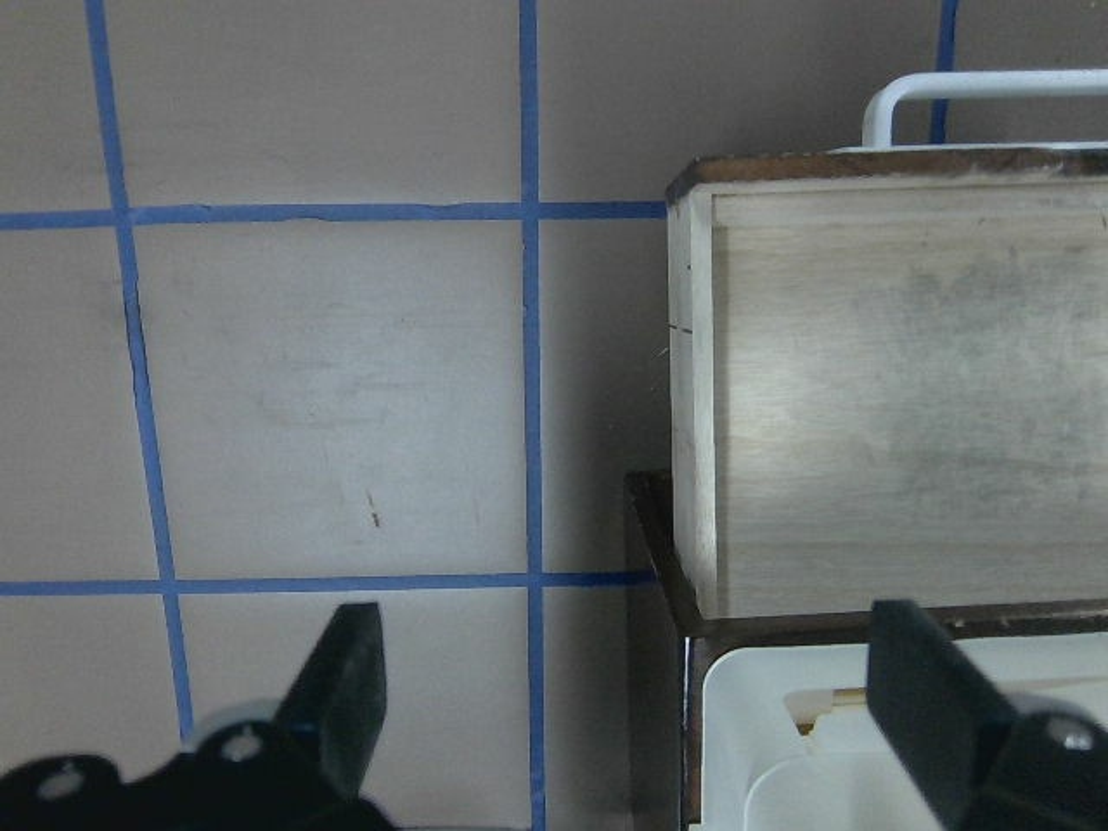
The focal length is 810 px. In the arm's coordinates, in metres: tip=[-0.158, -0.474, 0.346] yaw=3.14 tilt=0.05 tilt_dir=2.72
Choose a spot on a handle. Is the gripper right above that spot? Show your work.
Handle: pixel (1029, 82)
Going straight down, the gripper lands at: (575, 352)
Error right in the image ≈ 0.211 m
Error up in the image ≈ 0.135 m
Image right, in the arm's axes = (cos(yaw), sin(yaw)) = (cos(3.14), sin(3.14)) = (-1.000, 0.002)
Image up, in the arm's axes = (-sin(yaw), cos(yaw)) = (-0.002, -1.000)
Move = error right * image right + error up * image up = 0.211 * (-1.000, 0.002) + 0.135 * (-0.002, -1.000) = (-0.211, -0.135) m
Goal = tip + move = (-0.158, -0.474) + (-0.211, -0.135) = (-0.369, -0.609) m
Distance to move = sqrt((-0.211)^2 + (-0.135)^2) = 0.250 m
Lined up (within 0.02 m)? 0.250 >= 0.02, so no
